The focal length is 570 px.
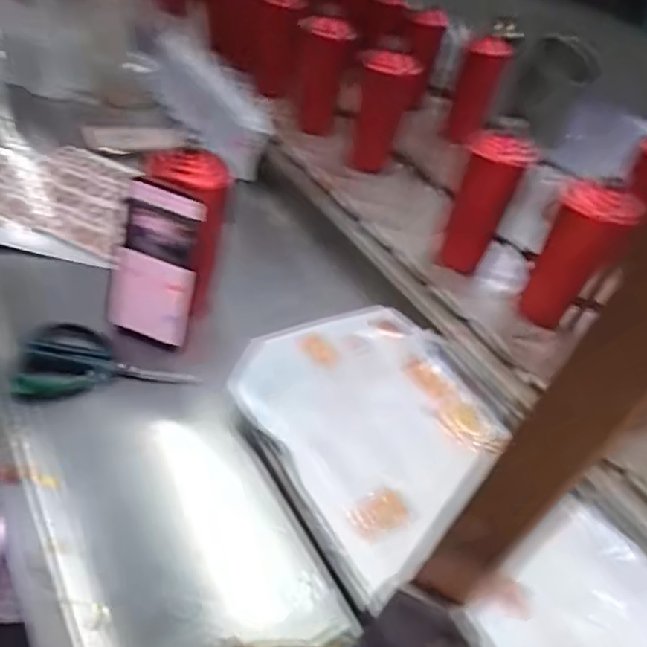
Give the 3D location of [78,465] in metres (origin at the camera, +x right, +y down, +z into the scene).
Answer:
(-0.215, 0.125, 0.503)

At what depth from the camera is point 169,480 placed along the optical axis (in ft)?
1.708

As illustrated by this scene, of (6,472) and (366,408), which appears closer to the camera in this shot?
(6,472)

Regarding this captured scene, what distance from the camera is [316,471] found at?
52.9 centimetres

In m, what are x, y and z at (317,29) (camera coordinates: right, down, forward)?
(-0.011, -0.497, 0.967)

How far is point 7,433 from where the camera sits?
0.483 m

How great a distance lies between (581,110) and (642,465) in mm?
872

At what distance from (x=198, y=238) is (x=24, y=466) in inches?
9.61

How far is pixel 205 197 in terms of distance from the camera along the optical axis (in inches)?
20.83

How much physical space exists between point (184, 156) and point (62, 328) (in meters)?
0.214

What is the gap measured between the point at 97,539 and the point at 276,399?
0.190 m

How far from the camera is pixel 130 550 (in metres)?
0.475

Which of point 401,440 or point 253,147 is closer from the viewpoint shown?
point 401,440

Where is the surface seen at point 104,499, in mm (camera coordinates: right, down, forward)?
(-190, 152, 497)

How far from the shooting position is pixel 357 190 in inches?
37.12

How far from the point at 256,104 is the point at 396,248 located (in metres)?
0.327

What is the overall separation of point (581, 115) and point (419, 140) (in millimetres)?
336

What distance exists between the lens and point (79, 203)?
0.763 meters

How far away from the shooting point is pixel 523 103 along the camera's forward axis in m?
1.188

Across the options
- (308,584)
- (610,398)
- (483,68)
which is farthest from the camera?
(483,68)

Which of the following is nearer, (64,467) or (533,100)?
(64,467)

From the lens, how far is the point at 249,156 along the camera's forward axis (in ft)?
3.030

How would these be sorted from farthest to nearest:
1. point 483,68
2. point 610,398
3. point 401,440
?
point 483,68 > point 401,440 > point 610,398
